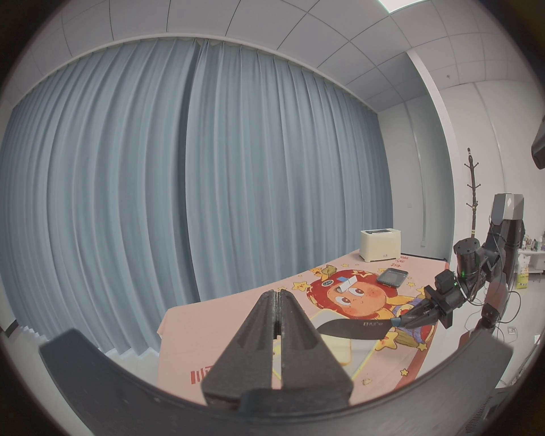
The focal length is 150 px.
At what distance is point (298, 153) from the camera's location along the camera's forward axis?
129.7 centimetres

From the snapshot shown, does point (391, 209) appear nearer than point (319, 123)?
No

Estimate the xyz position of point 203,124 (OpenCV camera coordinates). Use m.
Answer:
(-0.501, -0.677, 0.911)

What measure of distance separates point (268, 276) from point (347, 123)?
212.0cm

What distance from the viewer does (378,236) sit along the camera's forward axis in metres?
0.684

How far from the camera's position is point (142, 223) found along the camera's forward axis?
732 mm

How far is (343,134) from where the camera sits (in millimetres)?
1614

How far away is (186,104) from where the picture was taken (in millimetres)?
830

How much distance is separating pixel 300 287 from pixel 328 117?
1841 mm

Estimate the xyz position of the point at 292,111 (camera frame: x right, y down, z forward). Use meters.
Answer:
(0.207, -1.057, 1.271)

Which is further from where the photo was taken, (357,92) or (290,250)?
(357,92)

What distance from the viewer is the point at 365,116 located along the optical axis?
196.0 cm

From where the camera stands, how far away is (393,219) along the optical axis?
2344mm

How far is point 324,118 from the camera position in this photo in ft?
4.789

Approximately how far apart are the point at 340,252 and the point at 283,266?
75.1cm

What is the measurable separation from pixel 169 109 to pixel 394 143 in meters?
3.337

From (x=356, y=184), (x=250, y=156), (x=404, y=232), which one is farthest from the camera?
(x=404, y=232)

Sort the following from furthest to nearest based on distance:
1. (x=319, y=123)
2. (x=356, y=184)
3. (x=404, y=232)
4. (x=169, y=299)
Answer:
(x=404, y=232), (x=356, y=184), (x=319, y=123), (x=169, y=299)

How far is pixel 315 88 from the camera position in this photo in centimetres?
141.9

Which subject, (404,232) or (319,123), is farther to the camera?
(404,232)

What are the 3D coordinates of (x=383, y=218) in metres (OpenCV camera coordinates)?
(1.874, 0.026, 2.131)

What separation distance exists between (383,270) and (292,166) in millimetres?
1048

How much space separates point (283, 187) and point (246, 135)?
523 mm
